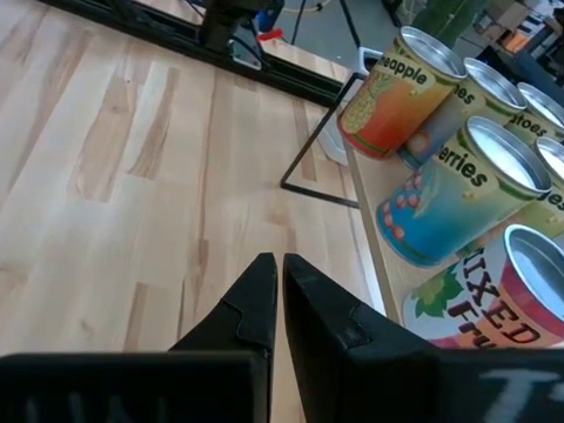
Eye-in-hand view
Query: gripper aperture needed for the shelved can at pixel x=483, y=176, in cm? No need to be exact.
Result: ~6 centimeters.
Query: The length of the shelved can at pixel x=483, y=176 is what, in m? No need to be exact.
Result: ~0.11 meters.
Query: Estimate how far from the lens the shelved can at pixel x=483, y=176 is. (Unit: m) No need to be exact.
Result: ~0.24 meters.
